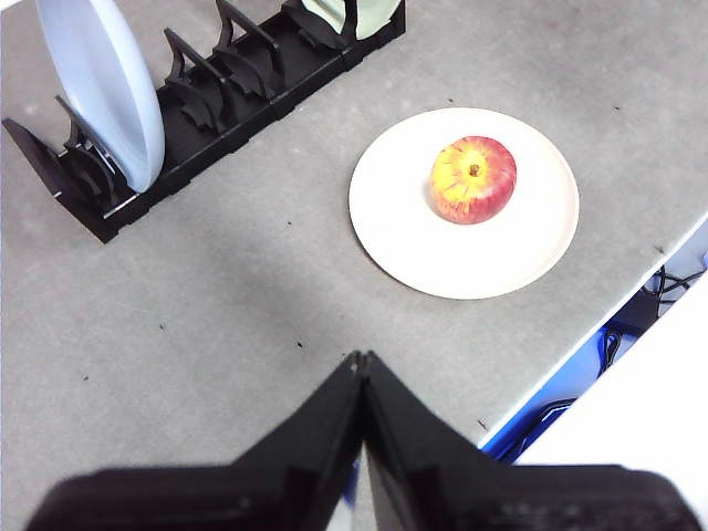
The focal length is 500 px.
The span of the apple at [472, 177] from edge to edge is 7.2 centimeters.
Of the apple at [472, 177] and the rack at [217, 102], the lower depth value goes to the apple.
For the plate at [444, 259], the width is 20.7 centimeters.
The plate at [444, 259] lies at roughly 44.5 centimeters from the camera.
